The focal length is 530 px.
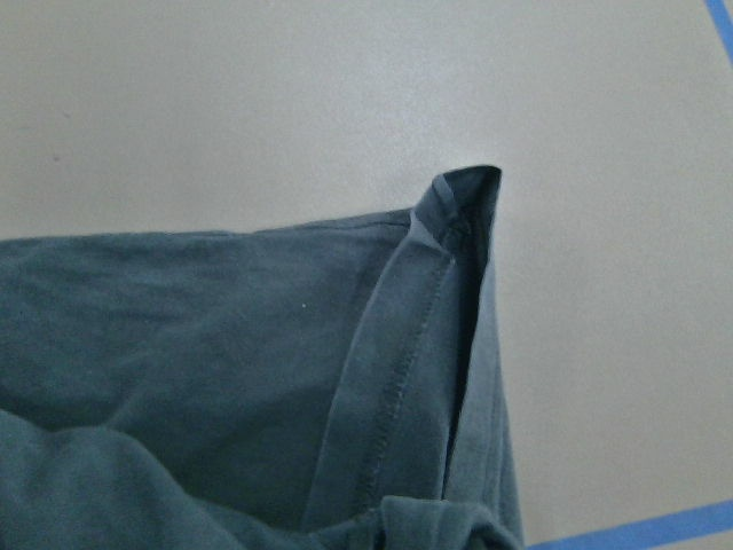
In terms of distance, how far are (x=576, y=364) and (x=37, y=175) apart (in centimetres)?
23.4

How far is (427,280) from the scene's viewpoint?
189mm

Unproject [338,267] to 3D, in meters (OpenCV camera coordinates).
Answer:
(-0.011, -0.002, 0.199)

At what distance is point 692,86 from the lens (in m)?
0.257

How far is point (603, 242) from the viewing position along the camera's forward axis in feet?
0.749

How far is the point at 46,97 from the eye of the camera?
9.04 inches

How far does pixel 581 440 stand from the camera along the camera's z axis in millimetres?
202

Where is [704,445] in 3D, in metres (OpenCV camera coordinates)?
(0.131, 0.067, 0.205)

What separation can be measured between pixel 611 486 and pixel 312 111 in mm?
196

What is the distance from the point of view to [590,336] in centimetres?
21.5

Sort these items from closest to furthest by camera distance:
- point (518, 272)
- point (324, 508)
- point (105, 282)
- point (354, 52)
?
1. point (324, 508)
2. point (105, 282)
3. point (518, 272)
4. point (354, 52)

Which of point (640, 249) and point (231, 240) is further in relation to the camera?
point (640, 249)

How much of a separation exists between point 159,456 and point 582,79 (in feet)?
0.795

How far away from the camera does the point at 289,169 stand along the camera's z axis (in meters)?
0.229

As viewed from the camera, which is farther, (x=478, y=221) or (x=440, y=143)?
(x=440, y=143)

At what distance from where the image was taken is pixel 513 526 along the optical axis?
0.612 ft

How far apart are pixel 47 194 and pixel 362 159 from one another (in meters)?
0.131

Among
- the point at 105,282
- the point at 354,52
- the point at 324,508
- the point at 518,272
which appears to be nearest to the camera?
the point at 324,508

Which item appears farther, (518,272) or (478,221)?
(518,272)

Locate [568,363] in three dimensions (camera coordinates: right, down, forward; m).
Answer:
(0.080, 0.036, 0.211)

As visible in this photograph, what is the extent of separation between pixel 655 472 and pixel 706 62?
0.654 feet

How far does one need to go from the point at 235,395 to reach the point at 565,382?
126 mm

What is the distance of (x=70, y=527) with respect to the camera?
14.1 centimetres
